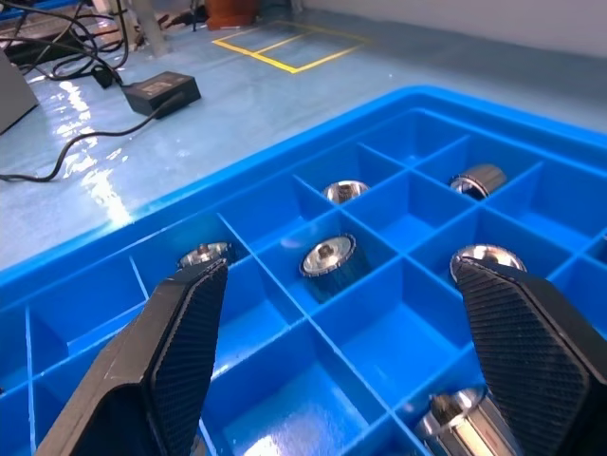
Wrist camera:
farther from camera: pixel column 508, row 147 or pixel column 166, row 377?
pixel column 508, row 147
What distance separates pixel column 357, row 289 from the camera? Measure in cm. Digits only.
17
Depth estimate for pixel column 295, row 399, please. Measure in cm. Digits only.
17
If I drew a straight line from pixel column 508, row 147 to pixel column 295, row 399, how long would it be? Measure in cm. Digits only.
18
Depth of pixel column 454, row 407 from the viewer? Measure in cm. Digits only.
13
